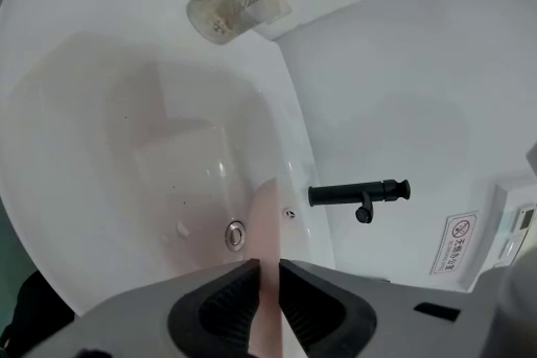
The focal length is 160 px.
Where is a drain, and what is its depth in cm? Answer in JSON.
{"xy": [235, 233], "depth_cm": 30.1}
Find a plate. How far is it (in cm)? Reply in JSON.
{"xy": [269, 283], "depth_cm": 9.9}
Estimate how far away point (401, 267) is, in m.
0.41
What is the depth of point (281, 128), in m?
0.26
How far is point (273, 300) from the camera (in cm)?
9.6
